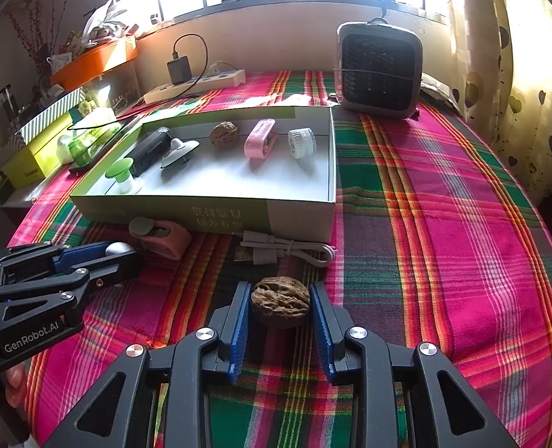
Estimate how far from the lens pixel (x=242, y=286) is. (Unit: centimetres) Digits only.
11.2
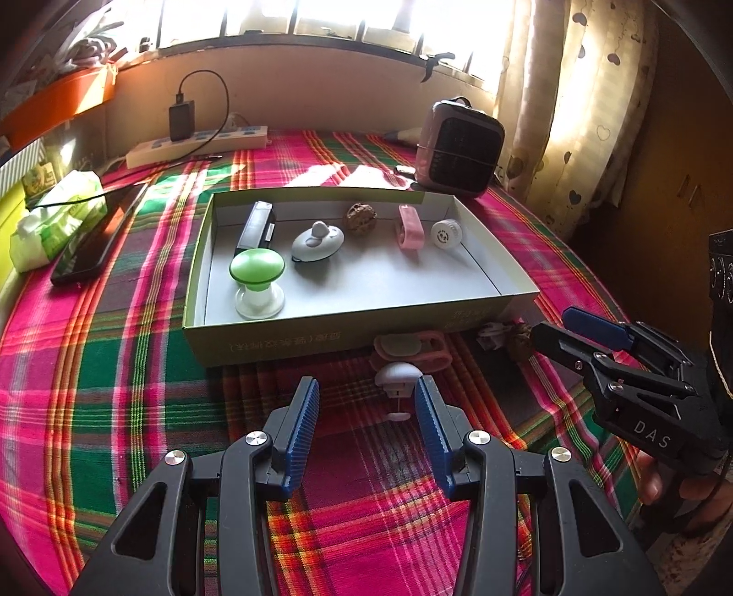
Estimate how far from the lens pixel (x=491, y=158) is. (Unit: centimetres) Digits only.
32.0
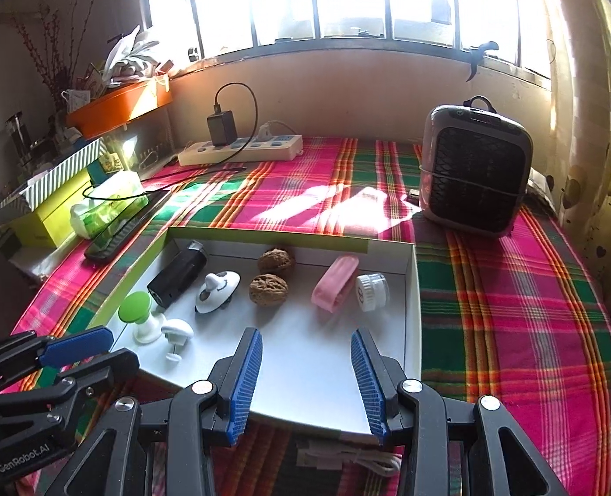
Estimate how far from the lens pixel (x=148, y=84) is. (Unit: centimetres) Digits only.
42.9
